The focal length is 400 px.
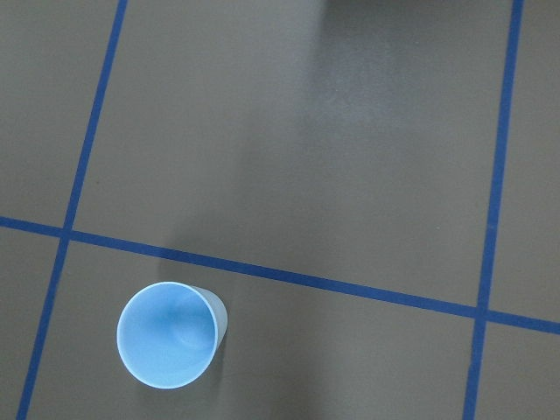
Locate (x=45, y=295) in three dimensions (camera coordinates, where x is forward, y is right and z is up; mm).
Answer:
(397, -232, -85)

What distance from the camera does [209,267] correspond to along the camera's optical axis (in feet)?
1.267

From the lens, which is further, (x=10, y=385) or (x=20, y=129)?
(x=20, y=129)

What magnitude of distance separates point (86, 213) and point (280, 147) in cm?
20.5

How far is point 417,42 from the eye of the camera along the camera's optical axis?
1.293ft

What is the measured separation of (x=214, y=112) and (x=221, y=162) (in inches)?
2.04

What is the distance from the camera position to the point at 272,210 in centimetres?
38.7

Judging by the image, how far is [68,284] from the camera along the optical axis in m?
0.396

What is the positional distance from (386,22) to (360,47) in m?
0.036

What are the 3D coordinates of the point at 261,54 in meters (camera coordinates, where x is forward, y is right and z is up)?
(0.407, -0.019, 0.155)

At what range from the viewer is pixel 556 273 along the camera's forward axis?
1.175ft

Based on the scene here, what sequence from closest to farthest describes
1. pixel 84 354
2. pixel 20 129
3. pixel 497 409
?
pixel 497 409
pixel 84 354
pixel 20 129

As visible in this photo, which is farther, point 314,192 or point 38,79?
point 38,79

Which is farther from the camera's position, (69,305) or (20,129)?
(20,129)

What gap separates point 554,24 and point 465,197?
19.0 cm

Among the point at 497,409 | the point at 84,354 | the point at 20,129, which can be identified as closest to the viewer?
the point at 497,409

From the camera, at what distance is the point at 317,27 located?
15.94 inches

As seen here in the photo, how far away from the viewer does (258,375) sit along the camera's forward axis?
1.216 ft

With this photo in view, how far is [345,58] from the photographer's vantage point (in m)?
0.399

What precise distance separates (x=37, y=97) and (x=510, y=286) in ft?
1.646

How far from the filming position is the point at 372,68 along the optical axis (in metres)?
0.395

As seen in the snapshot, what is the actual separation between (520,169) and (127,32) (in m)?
0.412

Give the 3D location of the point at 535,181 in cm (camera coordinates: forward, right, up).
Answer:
(36.9, 23.3, 2.5)
